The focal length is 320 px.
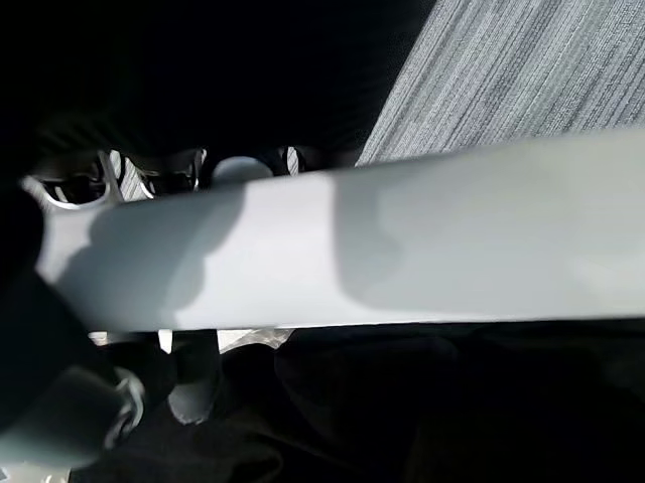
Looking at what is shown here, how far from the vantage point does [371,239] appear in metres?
0.06

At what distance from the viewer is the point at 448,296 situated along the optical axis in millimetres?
63

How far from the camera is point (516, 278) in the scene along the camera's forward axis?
6.1 cm

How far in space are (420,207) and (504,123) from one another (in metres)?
0.61

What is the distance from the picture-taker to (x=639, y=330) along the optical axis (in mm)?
122

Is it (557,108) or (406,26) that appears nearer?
(406,26)

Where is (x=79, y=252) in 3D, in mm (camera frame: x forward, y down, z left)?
(79, -1, 56)

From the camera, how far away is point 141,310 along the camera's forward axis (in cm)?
7.5

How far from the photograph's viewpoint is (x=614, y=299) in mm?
59

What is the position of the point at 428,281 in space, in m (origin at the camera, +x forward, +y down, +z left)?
(0.063, 0.005, -0.024)

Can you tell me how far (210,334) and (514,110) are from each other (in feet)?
2.08

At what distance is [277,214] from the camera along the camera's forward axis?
0.215 ft

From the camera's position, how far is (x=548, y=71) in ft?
1.65

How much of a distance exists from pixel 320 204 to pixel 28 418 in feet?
0.22

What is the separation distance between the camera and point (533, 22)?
512 millimetres

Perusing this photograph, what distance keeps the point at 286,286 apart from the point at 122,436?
5.0cm

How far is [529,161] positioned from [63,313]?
0.306 feet

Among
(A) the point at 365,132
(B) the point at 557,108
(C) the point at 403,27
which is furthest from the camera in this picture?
(B) the point at 557,108

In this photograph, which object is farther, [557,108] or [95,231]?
[557,108]

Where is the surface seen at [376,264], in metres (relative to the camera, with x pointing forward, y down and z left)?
(0.064, 0.001, -0.014)

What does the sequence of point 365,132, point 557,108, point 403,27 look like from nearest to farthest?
point 403,27 → point 365,132 → point 557,108

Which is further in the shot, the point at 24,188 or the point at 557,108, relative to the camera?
the point at 557,108
